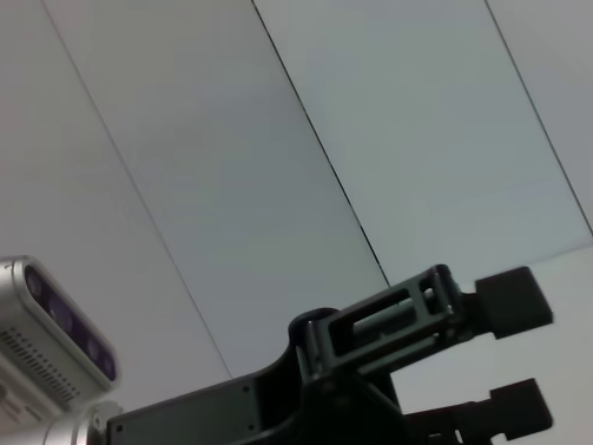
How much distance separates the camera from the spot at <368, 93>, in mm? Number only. 1213
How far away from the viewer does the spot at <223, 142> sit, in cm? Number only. 117.9
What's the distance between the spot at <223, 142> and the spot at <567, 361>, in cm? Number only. 67.4
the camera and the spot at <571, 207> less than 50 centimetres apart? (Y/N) N
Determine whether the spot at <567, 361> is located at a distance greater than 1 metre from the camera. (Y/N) N
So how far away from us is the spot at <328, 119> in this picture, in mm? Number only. 1286
